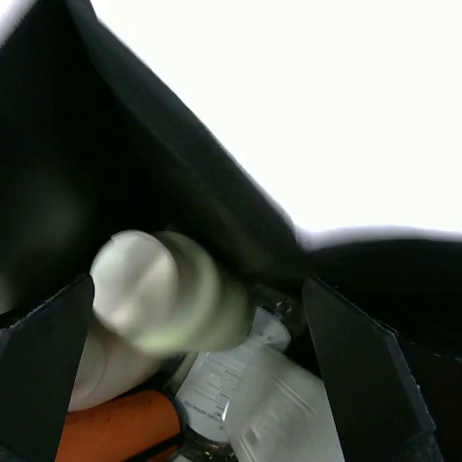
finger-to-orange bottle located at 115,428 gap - 16.8cm
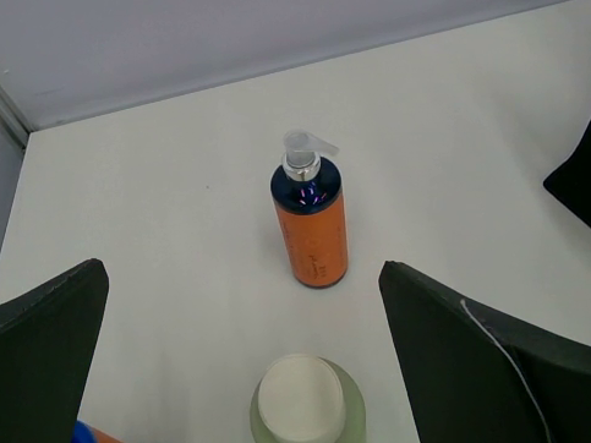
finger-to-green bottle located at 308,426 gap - 13.5cm
